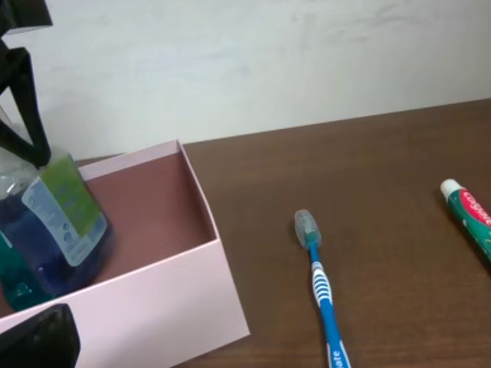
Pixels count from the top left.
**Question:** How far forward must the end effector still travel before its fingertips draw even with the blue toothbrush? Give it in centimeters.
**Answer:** approximately 23.9 cm

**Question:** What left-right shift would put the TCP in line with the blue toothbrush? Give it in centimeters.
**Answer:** 3.0 cm right

